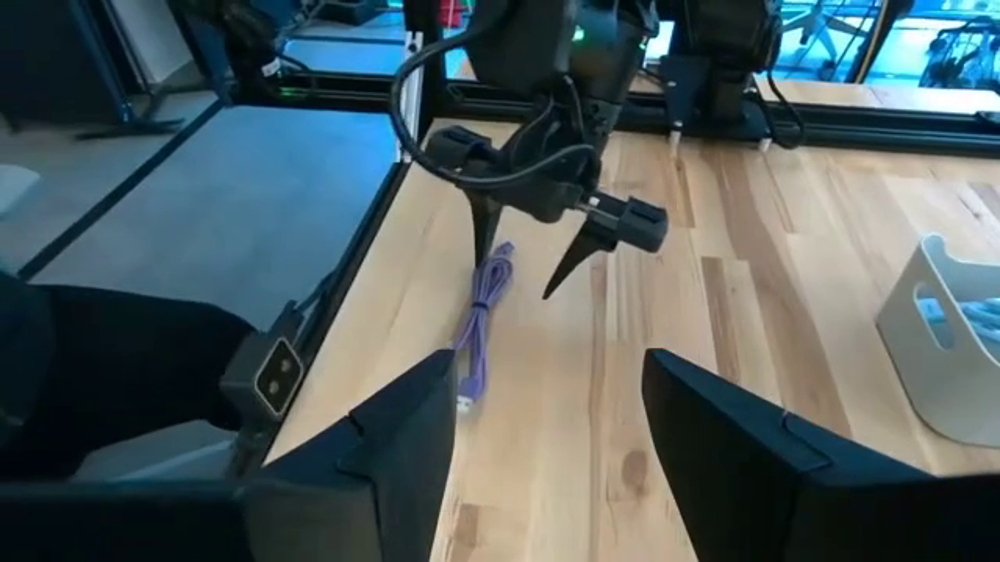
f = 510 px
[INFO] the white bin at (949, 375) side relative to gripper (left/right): Right.
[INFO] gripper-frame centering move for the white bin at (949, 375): 284 mm right and 121 mm down.
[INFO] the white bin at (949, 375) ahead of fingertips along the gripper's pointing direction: 198 mm.
